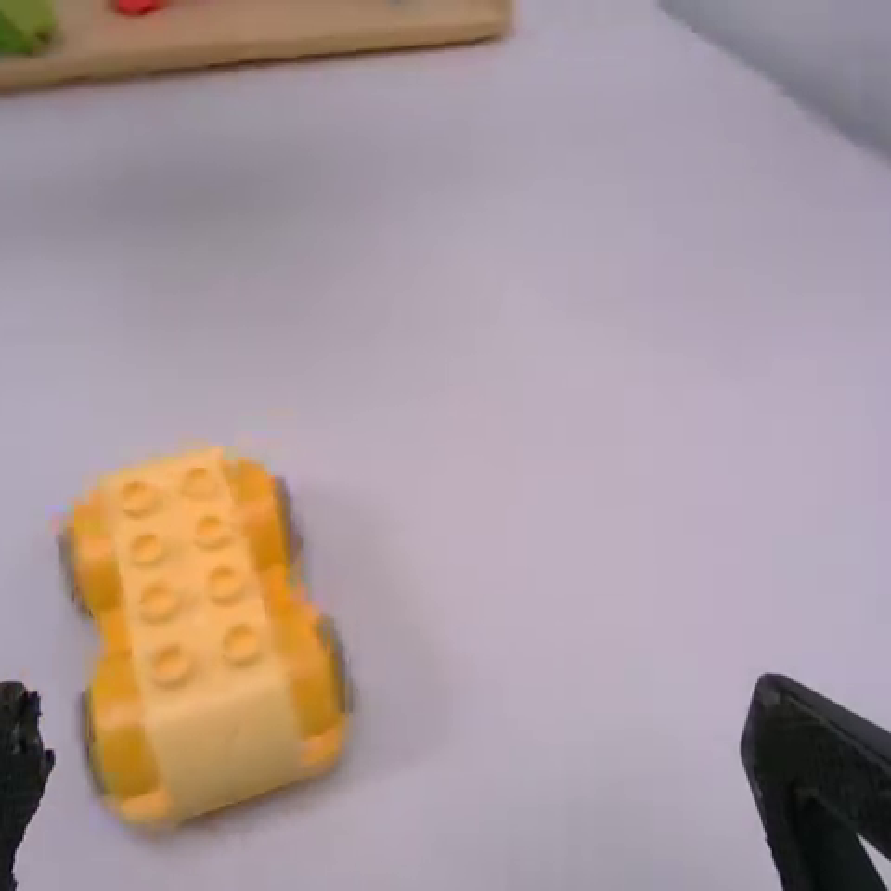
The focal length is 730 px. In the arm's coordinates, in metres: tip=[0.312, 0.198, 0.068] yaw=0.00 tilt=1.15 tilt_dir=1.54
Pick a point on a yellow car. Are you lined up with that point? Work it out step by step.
Yellow car: pixel (219, 695)
Going straight down, the gripper lands at: (365, 874)
Offset right in the image ≈ -0.035 m
Offset up in the image ≈ 0.030 m
Image right, in the arm's axes = (cos(yaw), sin(yaw)) = (cos(0.00), sin(0.00)) = (1.000, 0.000)
Image up, in the arm's axes = (-sin(yaw), cos(yaw)) = (0.000, 1.000)
Move = offset right * image right + offset up * image up = -0.035 * (1.000, 0.000) + 0.030 * (0.000, 1.000) = (-0.035, 0.030) m
Target = tip + move = (0.312, 0.198) + (-0.035, 0.030) = (0.277, 0.228) m
Length of the move = sqrt((-0.035)^2 + 0.030^2) = 0.046 m
Lined up (within 0.02 m)? 0.046 >= 0.02, so no
